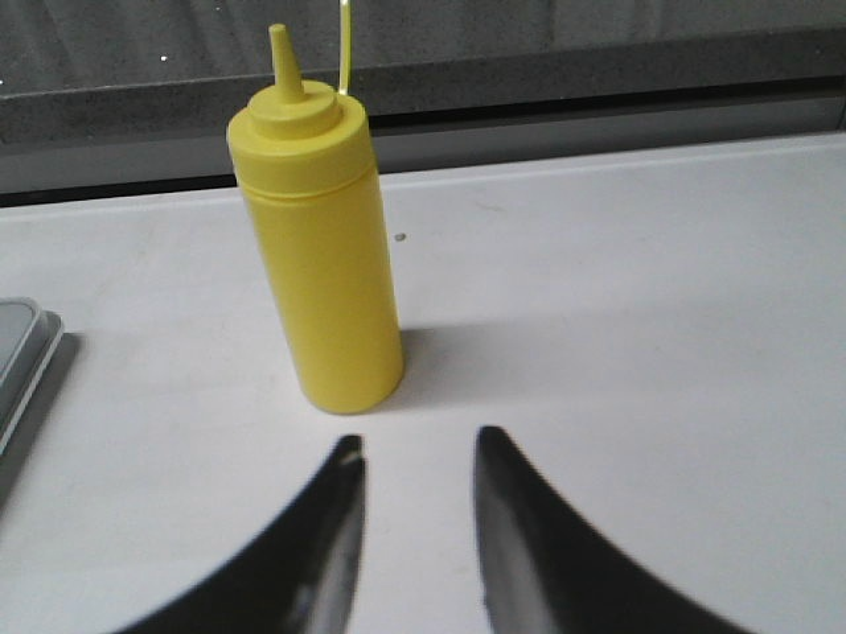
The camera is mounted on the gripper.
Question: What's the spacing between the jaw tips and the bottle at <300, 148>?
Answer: 7.0 inches.

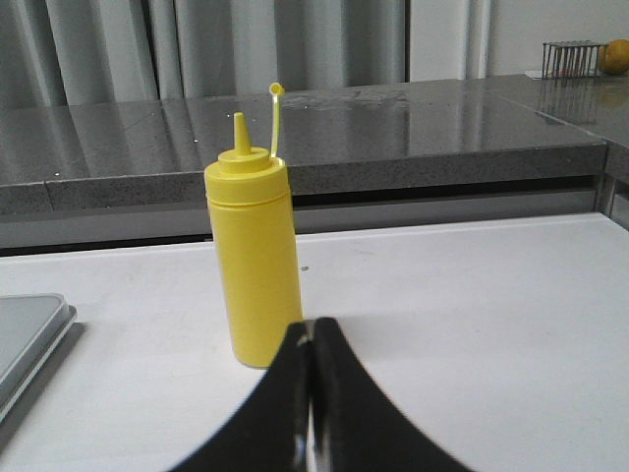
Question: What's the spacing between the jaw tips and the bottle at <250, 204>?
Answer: 9.0 inches.

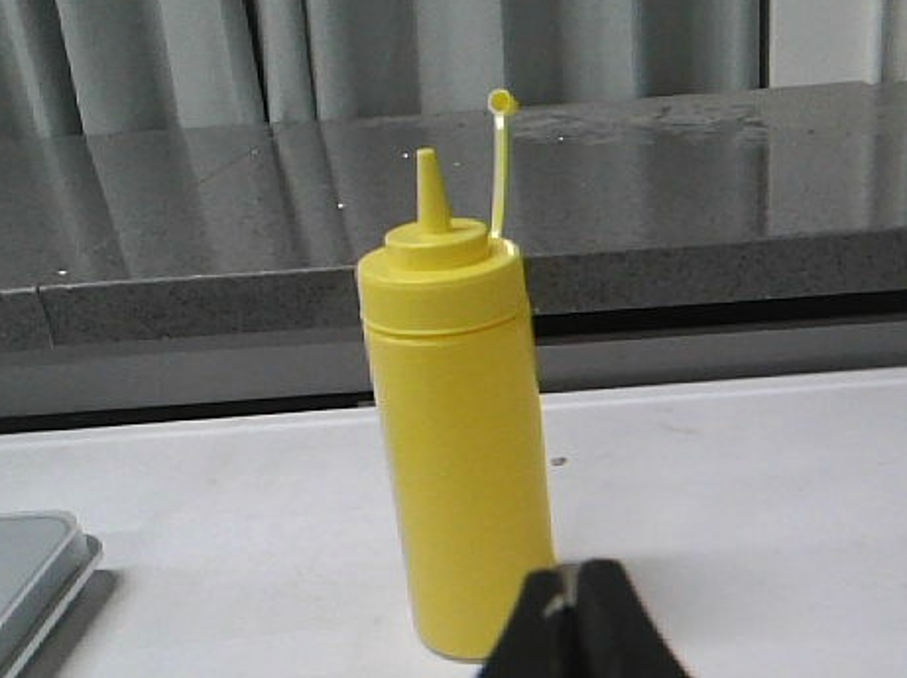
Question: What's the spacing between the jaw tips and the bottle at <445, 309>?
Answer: 8.9 inches.

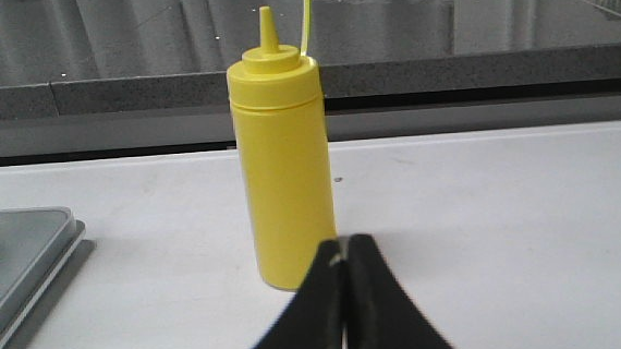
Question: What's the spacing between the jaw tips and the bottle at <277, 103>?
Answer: 9.0 inches.

